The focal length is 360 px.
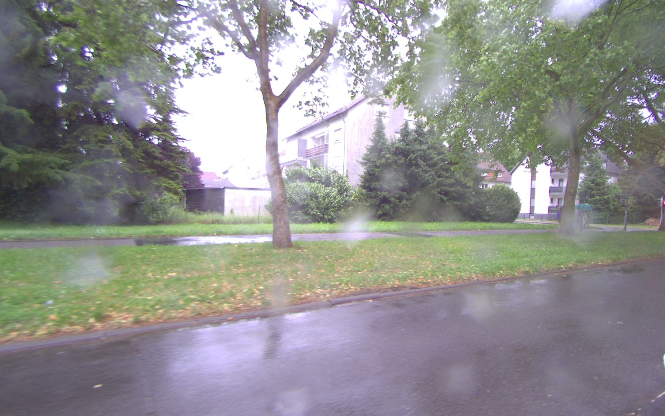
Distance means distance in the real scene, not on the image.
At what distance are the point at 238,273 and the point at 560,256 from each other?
9.09 m

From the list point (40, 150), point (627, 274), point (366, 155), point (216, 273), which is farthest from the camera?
point (366, 155)

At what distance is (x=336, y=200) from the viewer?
90.4 feet

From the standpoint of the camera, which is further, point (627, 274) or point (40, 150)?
point (40, 150)

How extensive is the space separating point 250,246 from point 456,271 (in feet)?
17.3

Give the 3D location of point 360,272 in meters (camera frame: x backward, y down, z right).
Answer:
(-7.20, 1.26, 0.57)

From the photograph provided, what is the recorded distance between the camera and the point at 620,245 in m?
13.3

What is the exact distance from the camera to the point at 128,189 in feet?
62.2

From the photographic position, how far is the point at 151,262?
7.40 m

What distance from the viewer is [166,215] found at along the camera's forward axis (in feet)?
72.5

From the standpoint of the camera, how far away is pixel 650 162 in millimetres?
52677

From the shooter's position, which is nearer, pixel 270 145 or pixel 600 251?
pixel 270 145

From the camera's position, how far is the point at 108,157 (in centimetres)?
1807

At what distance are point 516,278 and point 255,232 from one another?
9.26 m

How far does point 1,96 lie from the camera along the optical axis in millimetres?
14416

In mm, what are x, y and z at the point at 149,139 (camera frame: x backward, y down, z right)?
(-21735, -3959, -11042)

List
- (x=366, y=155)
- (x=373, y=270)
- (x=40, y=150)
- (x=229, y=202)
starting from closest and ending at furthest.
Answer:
(x=373, y=270), (x=40, y=150), (x=229, y=202), (x=366, y=155)

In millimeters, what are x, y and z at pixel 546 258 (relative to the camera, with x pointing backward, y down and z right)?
(-9813, 1349, 5944)

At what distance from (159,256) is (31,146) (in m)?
16.0

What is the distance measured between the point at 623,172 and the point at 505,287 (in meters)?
59.5

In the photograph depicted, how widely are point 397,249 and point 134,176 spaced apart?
17703 millimetres

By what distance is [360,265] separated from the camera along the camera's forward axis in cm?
773

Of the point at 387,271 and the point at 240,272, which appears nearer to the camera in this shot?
the point at 240,272
